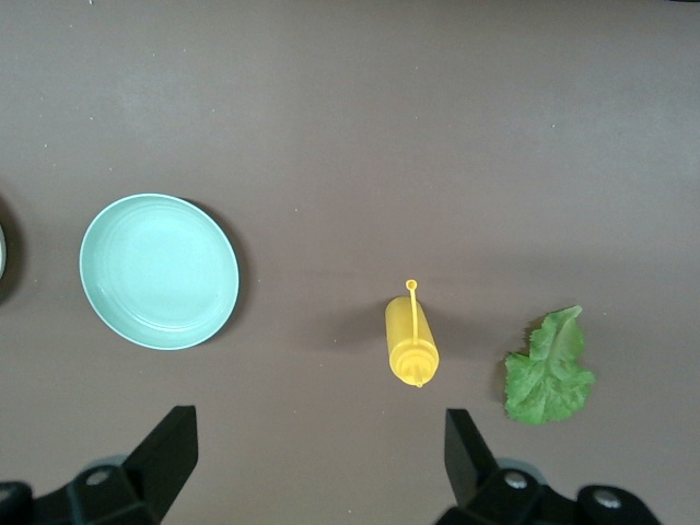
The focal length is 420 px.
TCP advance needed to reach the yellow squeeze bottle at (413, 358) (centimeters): 22.4
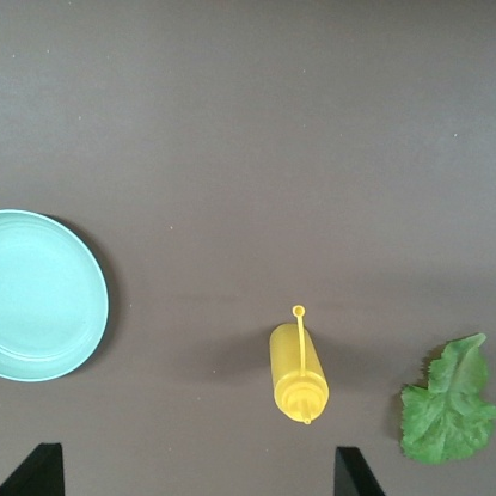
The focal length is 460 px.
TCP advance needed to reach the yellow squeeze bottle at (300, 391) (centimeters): 22.1
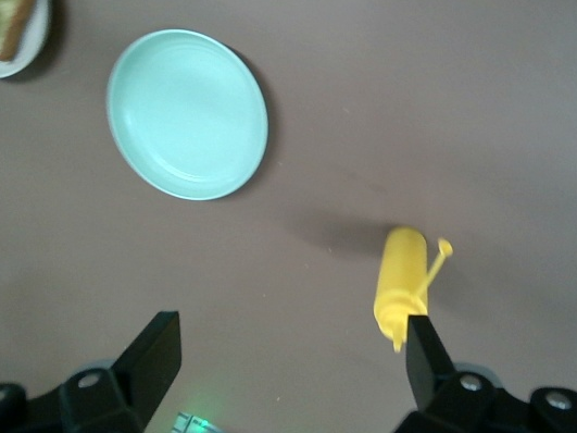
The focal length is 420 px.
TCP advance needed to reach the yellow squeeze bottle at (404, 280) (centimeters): 22.8
